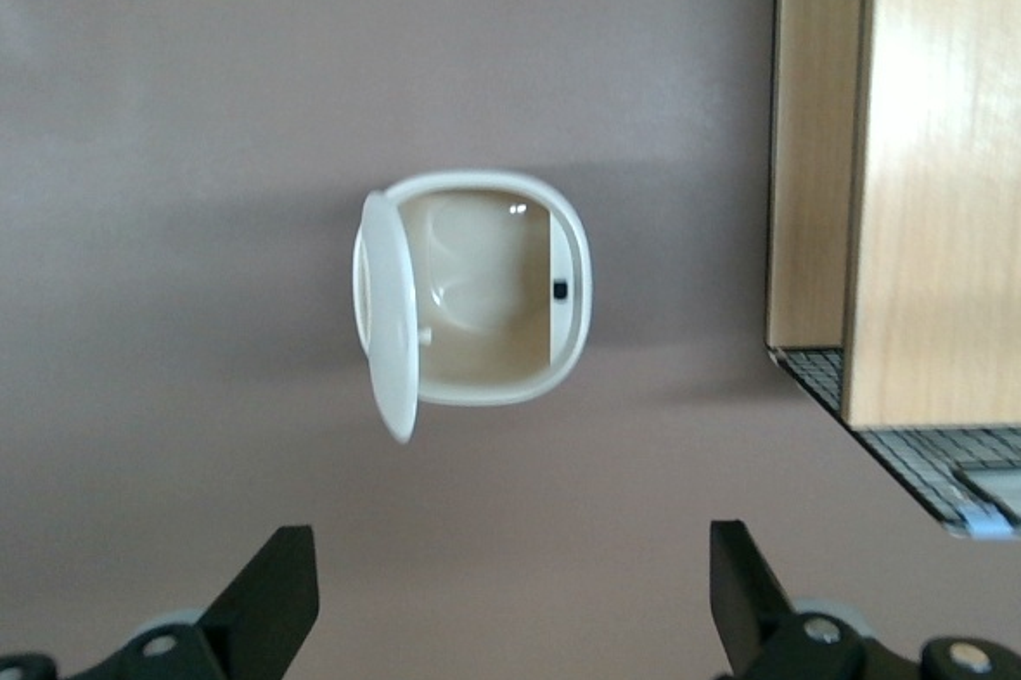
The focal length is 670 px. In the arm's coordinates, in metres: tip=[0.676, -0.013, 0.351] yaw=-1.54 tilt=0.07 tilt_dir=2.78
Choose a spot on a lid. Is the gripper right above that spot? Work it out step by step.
Lid: pixel (388, 317)
Going straight down, the gripper lands at: (556, 304)
Offset right in the picture: about -0.083 m
Offset up in the picture: about 0.004 m
Picture right, in the arm's axes = (cos(yaw), sin(yaw)) = (cos(-1.54), sin(-1.54)) = (0.031, -1.000)
Picture up, in the arm's axes = (-sin(yaw), cos(yaw)) = (1.000, 0.031)
Move = offset right * picture right + offset up * picture up = -0.083 * (0.031, -1.000) + 0.004 * (1.000, 0.031) = (0.001, 0.083) m
New position = tip + move = (0.676, -0.013) + (0.001, 0.083) = (0.677, 0.070) m
Length of the move = sqrt(0.001^2 + 0.083^2) = 0.083 m
Lined up (within 0.02 m)? 0.083 >= 0.02, so no
